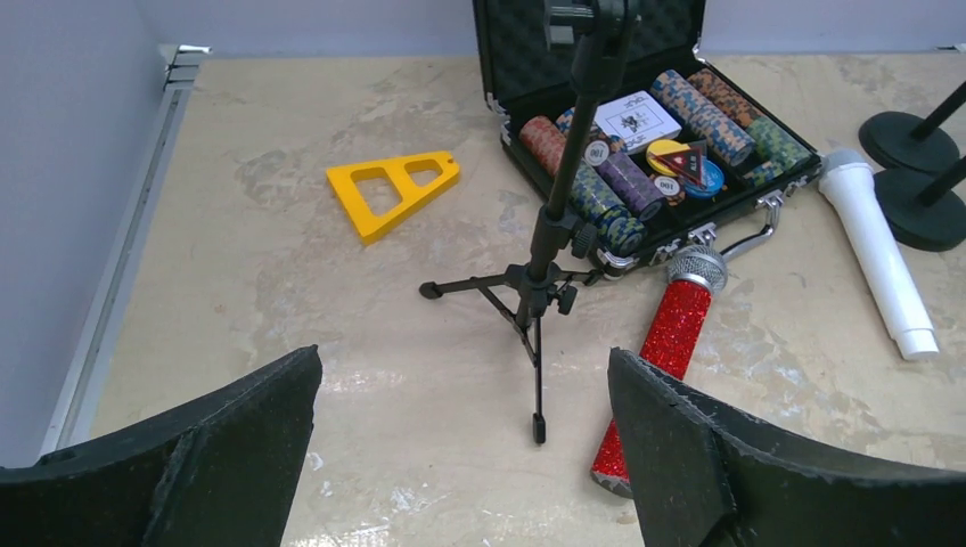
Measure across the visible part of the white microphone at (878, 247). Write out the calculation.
Physical size ≈ 22.8 cm
Endpoints: (832, 152), (931, 355)
Size in pixels = √((931 − 832)² + (355 − 152)²) = 226 px
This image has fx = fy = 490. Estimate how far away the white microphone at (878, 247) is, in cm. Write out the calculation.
Depth = focal length × physical size / size in pixels = 490 × 22.8 / 226 = 49.4 cm
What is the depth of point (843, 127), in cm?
61.7
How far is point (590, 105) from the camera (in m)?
0.217
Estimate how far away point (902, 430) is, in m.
0.407
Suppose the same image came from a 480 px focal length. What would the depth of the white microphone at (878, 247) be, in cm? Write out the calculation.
Depth = focal length × physical size / size in pixels = 480 × 22.8 / 226 = 48.4 cm
